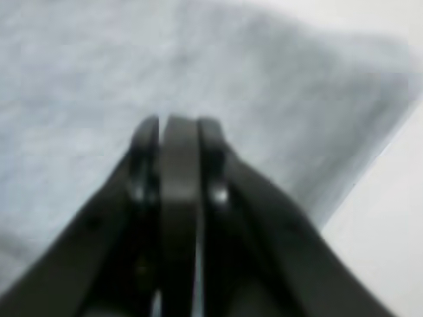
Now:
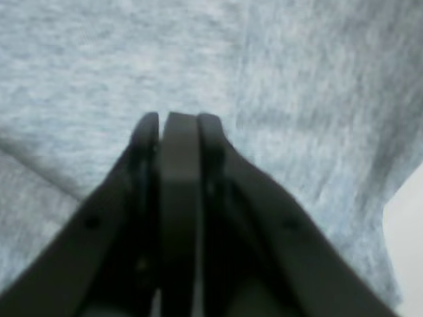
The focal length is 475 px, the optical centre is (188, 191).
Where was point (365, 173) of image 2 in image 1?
hidden
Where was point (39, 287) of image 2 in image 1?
on the gripper
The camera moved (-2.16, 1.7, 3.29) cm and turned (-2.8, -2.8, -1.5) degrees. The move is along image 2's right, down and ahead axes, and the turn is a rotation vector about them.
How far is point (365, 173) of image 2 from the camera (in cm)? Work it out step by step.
In image 1: hidden, so can't triangulate
Depth by eye: about 18.3 cm
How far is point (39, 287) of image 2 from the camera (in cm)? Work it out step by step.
In image 1: it moves with the camera, so can't triangulate
Depth by eye: about 6.8 cm
